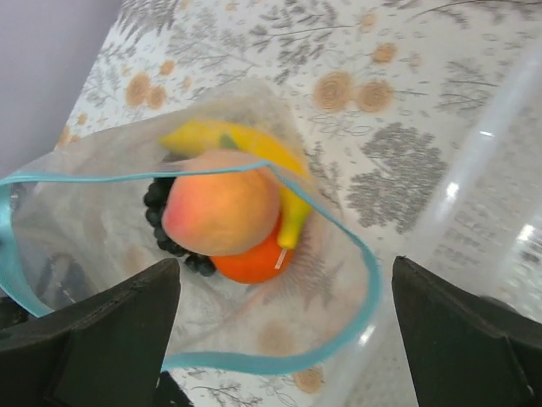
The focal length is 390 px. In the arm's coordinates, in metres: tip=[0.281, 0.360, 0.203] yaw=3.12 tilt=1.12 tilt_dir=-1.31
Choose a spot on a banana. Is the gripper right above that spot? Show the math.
Banana: pixel (239, 141)
Where the gripper would land: (405, 277)
Offset right in the picture ≈ -0.113 m
Offset up in the picture ≈ 0.111 m
Picture right, in the arm's axes = (cos(yaw), sin(yaw)) = (cos(3.12), sin(3.12)) = (-1.000, 0.022)
Picture up, in the arm's axes = (-sin(yaw), cos(yaw)) = (-0.022, -1.000)
Move = offset right * picture right + offset up * picture up = -0.113 * (-1.000, 0.022) + 0.111 * (-0.022, -1.000) = (0.111, -0.113) m
Target = tip + move = (0.281, 0.360) + (0.111, -0.113) = (0.392, 0.247) m
Distance to move = sqrt(0.111^2 + (-0.113)^2) = 0.158 m
Lined up (within 0.02 m)? 0.158 >= 0.02, so no
